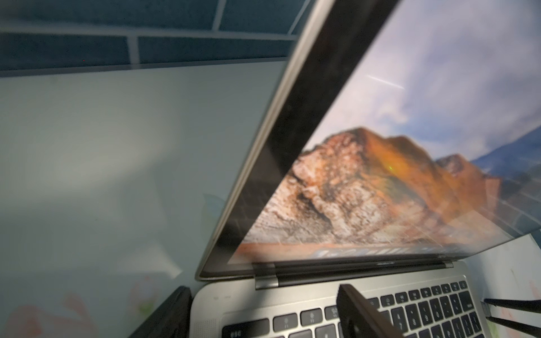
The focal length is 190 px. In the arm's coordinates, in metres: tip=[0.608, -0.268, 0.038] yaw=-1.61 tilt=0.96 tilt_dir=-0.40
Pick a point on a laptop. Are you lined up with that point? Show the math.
Laptop: pixel (389, 176)
Going straight down, the gripper lands at: (251, 285)
Gap right in the image ≈ 0.020 m
Gap up in the image ≈ 0.037 m
Image right, in the arm's axes = (cos(yaw), sin(yaw)) = (cos(-1.61), sin(-1.61)) = (-0.039, -0.999)
Image up, in the arm's axes = (-sin(yaw), cos(yaw)) = (0.999, -0.039)
Move = gap right · image right + gap up · image up = 0.020 · (-0.039, -0.999) + 0.037 · (0.999, -0.039) = (0.036, -0.021) m
Target = tip + move = (0.608, -0.268) + (0.036, -0.021) = (0.644, -0.289) m
Length of the move = √(0.036² + (-0.021)²) = 0.042 m
Lined up (within 0.02 m)? 0.042 ≥ 0.02, so no
